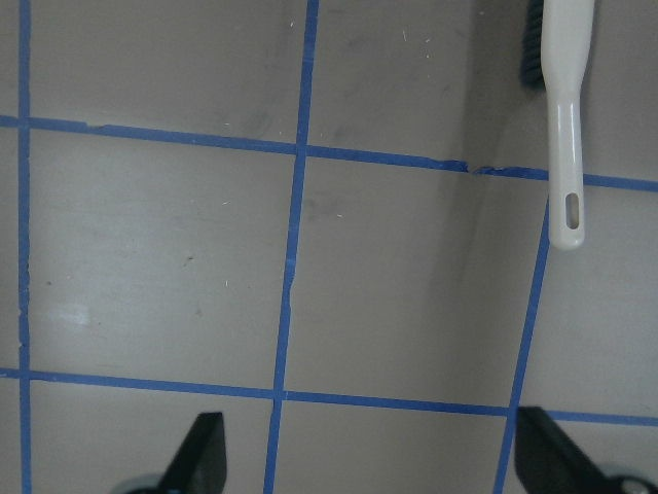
To center on the glossy cream brush handle located at (x=568, y=18), the arm must translate right.
Only counting the approach direction, the glossy cream brush handle located at (x=568, y=18) is forward of the fingertip plane by 23 cm.
Aligning the fingers with the glossy cream brush handle located at (x=568, y=18), as seen in the wrist camera, takes a vertical move of 21 cm up.
